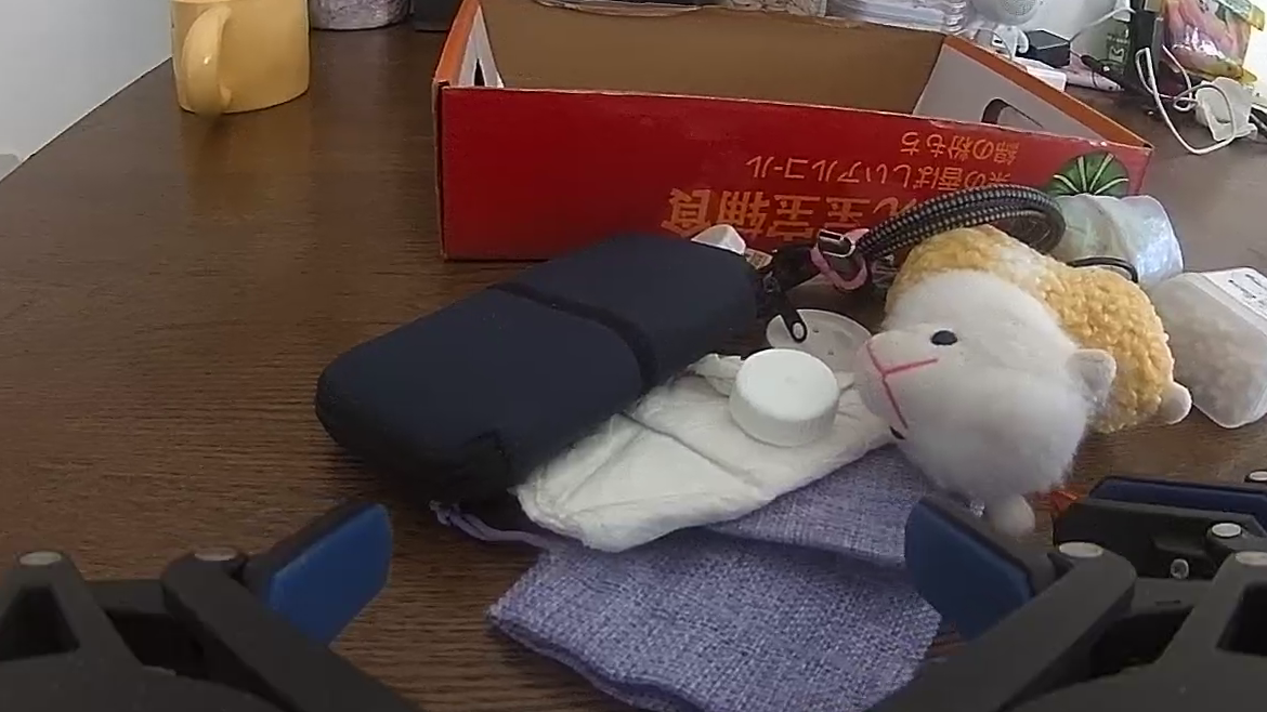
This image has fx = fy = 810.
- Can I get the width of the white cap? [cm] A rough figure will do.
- 3 centimetres
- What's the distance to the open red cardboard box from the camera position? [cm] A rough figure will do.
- 31 centimetres
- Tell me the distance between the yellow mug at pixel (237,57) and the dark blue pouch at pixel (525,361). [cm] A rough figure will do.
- 36 centimetres
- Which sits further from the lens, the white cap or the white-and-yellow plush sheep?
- The white cap
